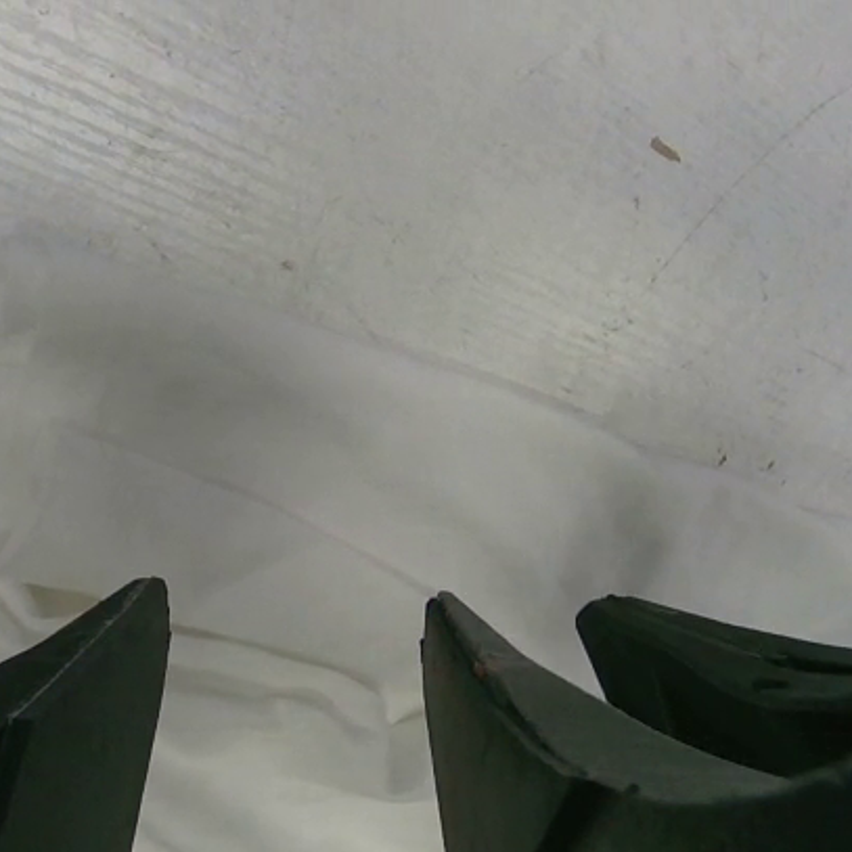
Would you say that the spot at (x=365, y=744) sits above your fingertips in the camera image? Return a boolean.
False.
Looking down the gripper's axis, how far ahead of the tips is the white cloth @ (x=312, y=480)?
In the gripper's forward direction, the gap from the tips to the white cloth measures 85 mm.
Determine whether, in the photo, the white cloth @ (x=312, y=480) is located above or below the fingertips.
In the photo, the white cloth @ (x=312, y=480) is above the fingertips.
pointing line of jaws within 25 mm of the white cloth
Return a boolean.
False
